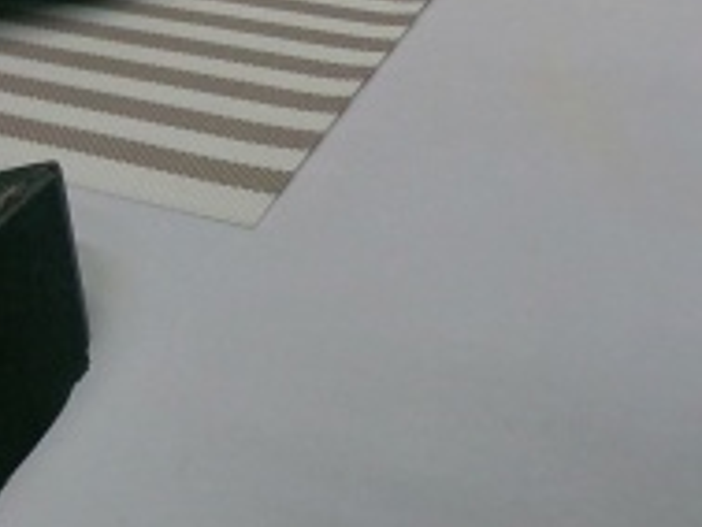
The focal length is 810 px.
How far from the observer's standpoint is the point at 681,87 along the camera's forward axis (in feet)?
0.894

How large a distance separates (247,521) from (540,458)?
0.061 meters

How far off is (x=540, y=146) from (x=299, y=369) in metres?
0.112

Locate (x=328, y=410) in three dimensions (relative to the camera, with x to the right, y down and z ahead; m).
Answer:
(-0.004, 0.032, 0.184)

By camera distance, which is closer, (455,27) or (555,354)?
(555,354)

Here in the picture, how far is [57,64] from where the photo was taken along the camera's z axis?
0.309m

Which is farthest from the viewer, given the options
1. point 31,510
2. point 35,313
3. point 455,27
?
point 455,27

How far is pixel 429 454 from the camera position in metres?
0.173

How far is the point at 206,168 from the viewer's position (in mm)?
254

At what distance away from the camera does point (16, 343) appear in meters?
0.080

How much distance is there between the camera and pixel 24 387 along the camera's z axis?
0.269 feet

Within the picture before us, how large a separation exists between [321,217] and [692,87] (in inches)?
5.62

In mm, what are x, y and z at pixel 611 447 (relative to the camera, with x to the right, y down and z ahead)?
(55, 39, 170)

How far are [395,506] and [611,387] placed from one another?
56 mm

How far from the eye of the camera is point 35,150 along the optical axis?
26.7 centimetres

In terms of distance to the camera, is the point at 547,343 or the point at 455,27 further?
the point at 455,27

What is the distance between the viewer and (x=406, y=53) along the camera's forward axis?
0.303 metres

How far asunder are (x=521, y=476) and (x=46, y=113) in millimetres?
206

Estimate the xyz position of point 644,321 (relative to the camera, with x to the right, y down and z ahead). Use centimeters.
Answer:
(7.3, 1.4, 19.5)

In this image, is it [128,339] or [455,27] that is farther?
[455,27]

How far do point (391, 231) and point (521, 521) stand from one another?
92mm

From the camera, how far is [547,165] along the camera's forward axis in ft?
0.801

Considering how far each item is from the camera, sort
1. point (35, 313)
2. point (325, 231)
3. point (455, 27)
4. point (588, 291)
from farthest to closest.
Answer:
1. point (455, 27)
2. point (325, 231)
3. point (588, 291)
4. point (35, 313)
